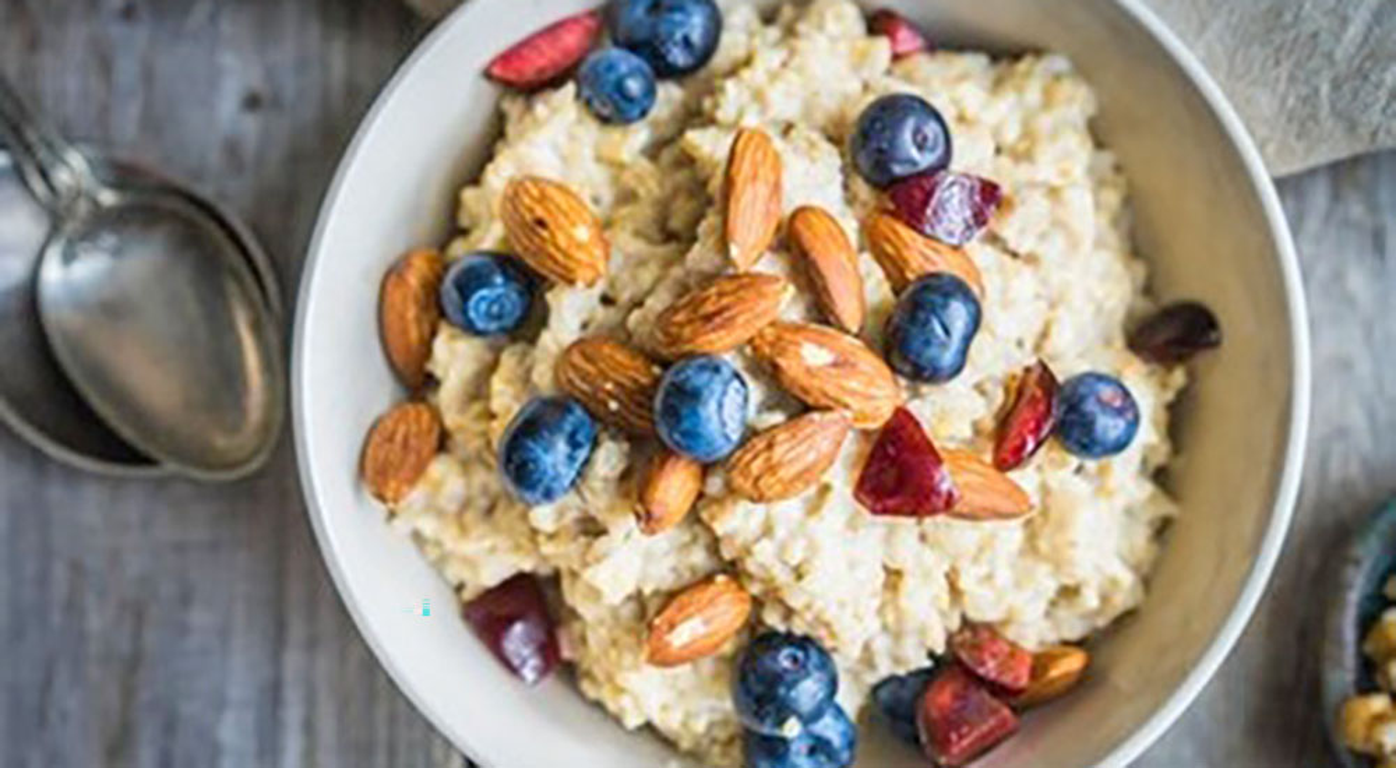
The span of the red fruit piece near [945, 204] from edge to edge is 1 cm.
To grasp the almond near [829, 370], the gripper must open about 1 cm.
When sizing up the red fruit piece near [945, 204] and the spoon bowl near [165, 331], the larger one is the spoon bowl.
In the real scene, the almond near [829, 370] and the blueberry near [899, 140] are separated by 4 cm, point to point.
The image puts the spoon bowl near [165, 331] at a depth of 57 cm.
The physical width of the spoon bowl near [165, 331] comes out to 3 cm.
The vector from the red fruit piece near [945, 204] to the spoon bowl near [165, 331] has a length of 14 cm.
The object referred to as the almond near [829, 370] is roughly 2 cm long.
